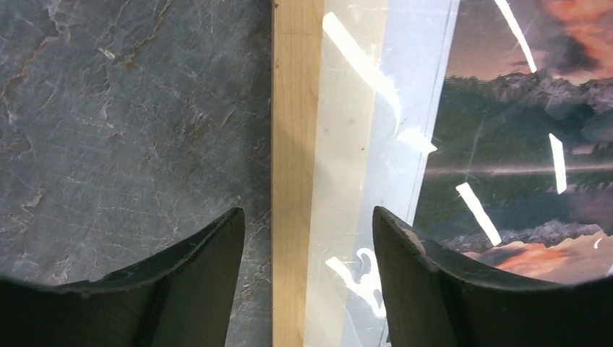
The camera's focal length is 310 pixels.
The spot at (262,149) and the spot at (504,267): which of them is farther from the lens?
a. the spot at (504,267) b. the spot at (262,149)
Answer: a
Taking 30cm as the threshold, is the spot at (277,241) beyond it from the camera?
a. No b. Yes
Answer: a
Would you say the spot at (551,122) lies more than 10cm from where the camera is?
a. No b. Yes
Answer: b
Range to the spot at (94,271)?
a. 181cm b. 18cm c. 39cm d. 84cm
Answer: b
Estimate depth: the spot at (181,235).
a. 13cm b. 18cm
Answer: b
For this image, determine the depth of the spot at (423,327).
a. 8cm b. 16cm c. 31cm
Answer: a
